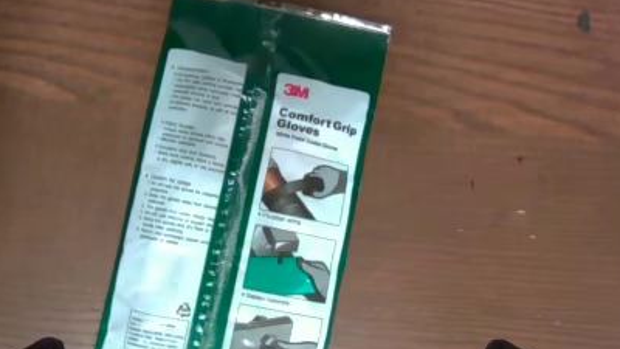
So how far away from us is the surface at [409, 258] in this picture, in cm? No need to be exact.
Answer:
about 33 centimetres
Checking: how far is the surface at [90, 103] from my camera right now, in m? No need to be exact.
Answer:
about 0.31 metres
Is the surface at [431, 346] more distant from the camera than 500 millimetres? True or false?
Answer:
false
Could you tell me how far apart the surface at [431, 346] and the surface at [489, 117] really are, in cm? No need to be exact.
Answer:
about 16 centimetres
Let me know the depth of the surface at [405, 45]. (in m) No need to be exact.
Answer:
about 0.35 metres
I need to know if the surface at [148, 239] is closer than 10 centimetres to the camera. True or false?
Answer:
false
